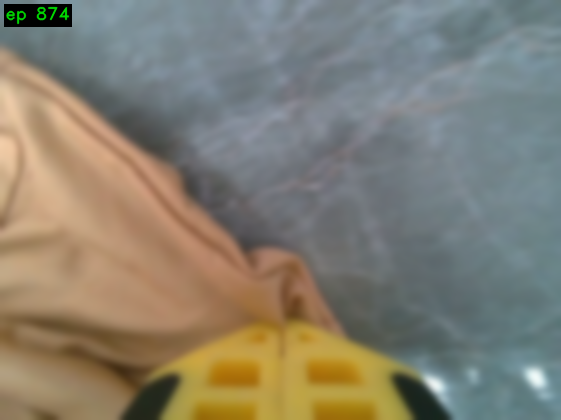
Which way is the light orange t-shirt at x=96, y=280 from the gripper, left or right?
left
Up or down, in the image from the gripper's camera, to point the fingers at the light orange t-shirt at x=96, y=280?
up
